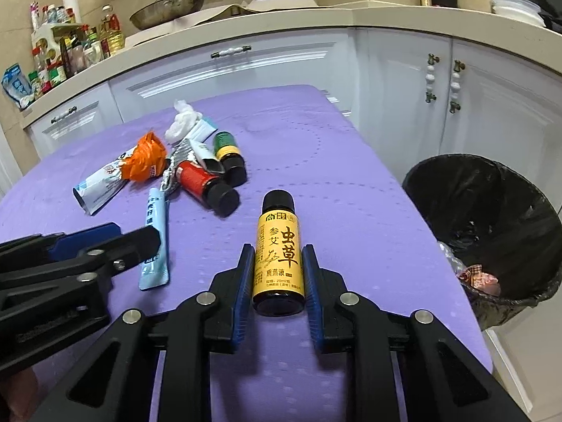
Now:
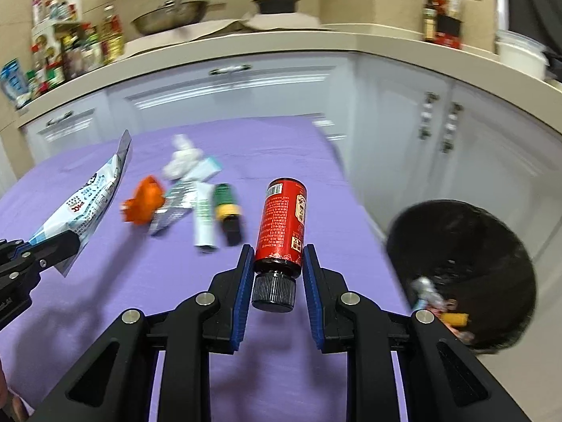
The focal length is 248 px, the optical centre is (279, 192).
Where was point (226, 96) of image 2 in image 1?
[229, 78]
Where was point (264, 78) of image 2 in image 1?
[265, 59]
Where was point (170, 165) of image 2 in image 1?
[171, 127]
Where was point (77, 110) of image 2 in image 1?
[81, 104]
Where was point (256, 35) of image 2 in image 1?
[253, 16]
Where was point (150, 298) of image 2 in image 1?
hidden
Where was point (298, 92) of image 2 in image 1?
[300, 70]
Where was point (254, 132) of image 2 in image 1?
[257, 99]
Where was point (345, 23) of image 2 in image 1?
[342, 3]
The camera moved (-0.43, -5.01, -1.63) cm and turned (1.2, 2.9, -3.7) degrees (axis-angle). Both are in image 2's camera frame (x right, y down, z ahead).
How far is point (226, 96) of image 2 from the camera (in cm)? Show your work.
In image 1: (229, 78)
Lens distortion: too large to triangulate
Depth ≈ 69.2 cm
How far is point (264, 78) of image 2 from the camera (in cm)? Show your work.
In image 1: (265, 59)
Lens distortion: too large to triangulate
Depth ≈ 69.6 cm
